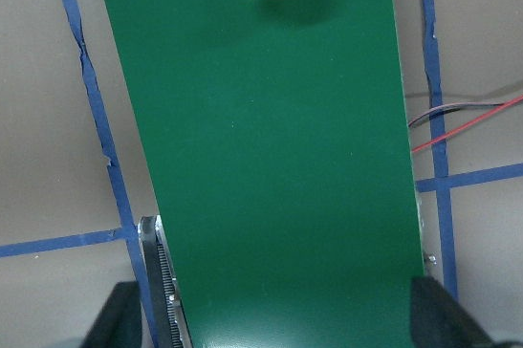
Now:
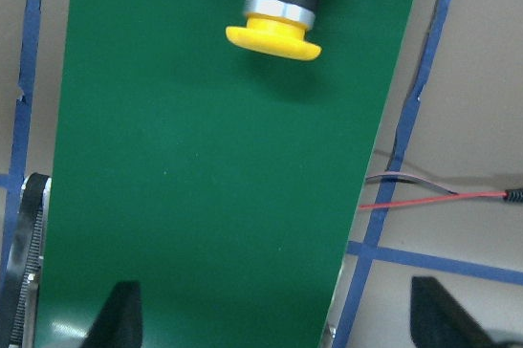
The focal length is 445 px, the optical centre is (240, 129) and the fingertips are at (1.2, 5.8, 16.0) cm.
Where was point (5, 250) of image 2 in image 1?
[142, 288]
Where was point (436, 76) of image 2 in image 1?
[441, 10]
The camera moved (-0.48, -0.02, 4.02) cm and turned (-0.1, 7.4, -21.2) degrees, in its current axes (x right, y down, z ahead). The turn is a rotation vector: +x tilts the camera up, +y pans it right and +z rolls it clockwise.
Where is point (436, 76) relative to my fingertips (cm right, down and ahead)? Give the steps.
In image 1: (441, 10)
Lens distortion: small
With the camera's turn undone = (441, 10) rotated by (0.1, -7.4, 21.2) degrees = (404, 82)
Shift in x = 404 - 436 = -32 px
Pixels from centre = 404 - 240 = 164 px
Depth = (focal length * move right - pixels from centre * move ahead) / shift = (445 * (-0.48) - 164 * 4.02) / (-32) = (-213.6 - 659.28) / (-32) = -872.88 / (-32) = 27.3 cm
Right of the camera = (x - centre x) * depth / focal length = (436 - 240) * 27.3 / 445 = 12.0 cm
Down from the camera = (y - centre y) * depth / focal length = (76 - 129) * 27.3 / 445 = -3.3 cm
Offset = (right, down, depth) - fingertips = (12.0, -3.3, 27.3) - (1.2, 5.8, 16.0) = (10.8, -9.1, 11.3) cm
Between the fingers? no
